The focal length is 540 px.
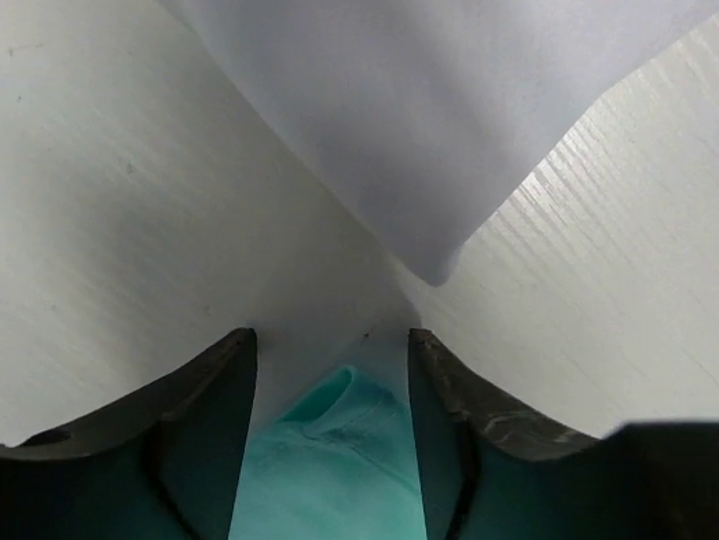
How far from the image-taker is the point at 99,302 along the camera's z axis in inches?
5.63

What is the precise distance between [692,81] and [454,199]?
0.219ft

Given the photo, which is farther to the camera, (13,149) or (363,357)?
(363,357)

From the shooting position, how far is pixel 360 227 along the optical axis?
138 millimetres

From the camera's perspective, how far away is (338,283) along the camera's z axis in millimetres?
144

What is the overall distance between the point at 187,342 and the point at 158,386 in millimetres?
51

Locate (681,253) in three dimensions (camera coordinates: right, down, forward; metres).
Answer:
(0.086, -0.004, 0.145)

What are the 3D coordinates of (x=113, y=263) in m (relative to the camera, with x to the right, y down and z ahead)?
(-0.064, -0.002, 0.139)

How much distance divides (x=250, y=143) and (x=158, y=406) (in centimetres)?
6.7

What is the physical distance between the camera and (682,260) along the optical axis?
0.479 feet

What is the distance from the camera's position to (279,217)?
0.447ft

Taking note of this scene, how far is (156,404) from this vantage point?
0.293 ft

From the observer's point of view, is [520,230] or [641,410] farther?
[641,410]

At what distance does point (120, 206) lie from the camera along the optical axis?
0.133 m

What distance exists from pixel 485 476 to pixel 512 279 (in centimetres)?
9.1

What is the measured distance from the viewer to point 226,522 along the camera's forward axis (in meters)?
0.115

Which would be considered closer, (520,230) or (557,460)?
(557,460)

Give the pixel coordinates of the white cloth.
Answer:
(443,81)
